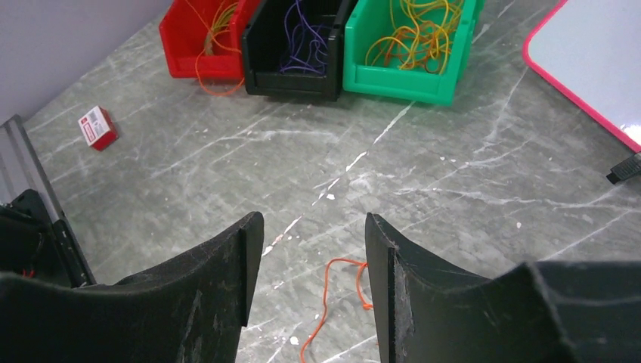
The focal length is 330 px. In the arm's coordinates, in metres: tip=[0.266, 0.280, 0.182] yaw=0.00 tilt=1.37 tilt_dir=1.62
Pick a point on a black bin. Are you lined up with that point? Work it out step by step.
Black bin: pixel (272, 82)
Going straight down, the gripper lands at: (365, 289)
Error right in the picture ≈ -0.094 m
Error up in the picture ≈ 0.235 m
Picture right, in the arm's axes = (cos(yaw), sin(yaw)) = (cos(0.00), sin(0.00)) = (1.000, 0.000)
Picture up, in the arm's axes = (-sin(yaw), cos(yaw)) = (0.000, 1.000)
Move = error right * picture right + error up * picture up = -0.094 * (1.000, 0.000) + 0.235 * (0.000, 1.000) = (-0.094, 0.235) m
Goal = tip + move = (0.266, 0.280) + (-0.094, 0.235) = (0.172, 0.515) m
Length of the move = sqrt((-0.094)^2 + 0.235^2) = 0.253 m
Lined up (within 0.02 m)? 0.253 >= 0.02, so no
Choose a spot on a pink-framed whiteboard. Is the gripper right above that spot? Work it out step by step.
Pink-framed whiteboard: pixel (581, 48)
Going straight down, the gripper lands at: (365, 289)
Error right in the picture ≈ 0.224 m
Error up in the picture ≈ 0.203 m
Picture right, in the arm's axes = (cos(yaw), sin(yaw)) = (cos(0.00), sin(0.00)) = (1.000, 0.000)
Picture up, in the arm's axes = (-sin(yaw), cos(yaw)) = (0.000, 1.000)
Move = error right * picture right + error up * picture up = 0.224 * (1.000, 0.000) + 0.203 * (0.000, 1.000) = (0.224, 0.203) m
Goal = tip + move = (0.266, 0.280) + (0.224, 0.203) = (0.490, 0.483) m
Length of the move = sqrt(0.224^2 + 0.203^2) = 0.302 m
Lined up (within 0.02 m)? 0.302 >= 0.02, so no
